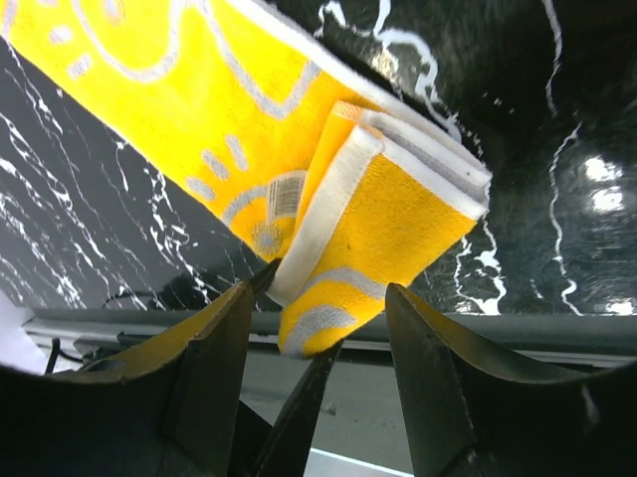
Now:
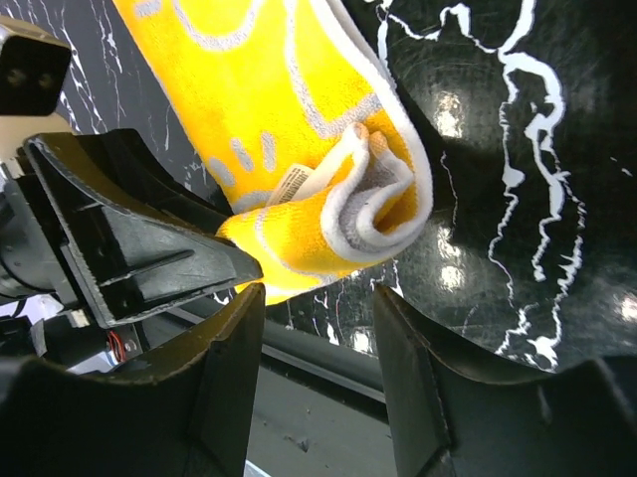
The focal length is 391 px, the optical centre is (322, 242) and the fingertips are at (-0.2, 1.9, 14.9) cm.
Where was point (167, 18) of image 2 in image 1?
[101, 69]
